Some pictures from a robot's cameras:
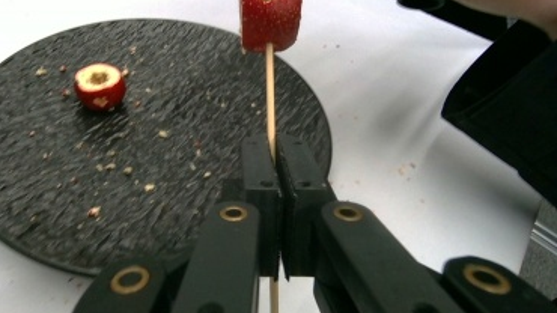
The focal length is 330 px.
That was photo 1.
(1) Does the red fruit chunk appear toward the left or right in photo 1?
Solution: left
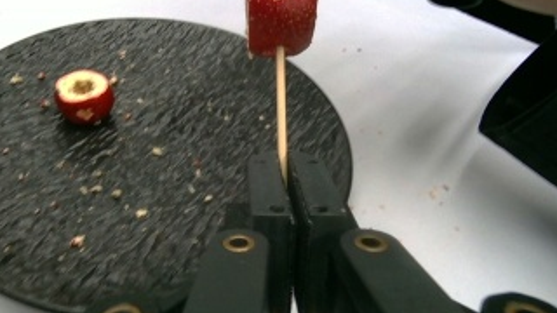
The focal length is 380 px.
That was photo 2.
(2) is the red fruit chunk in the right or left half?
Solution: left
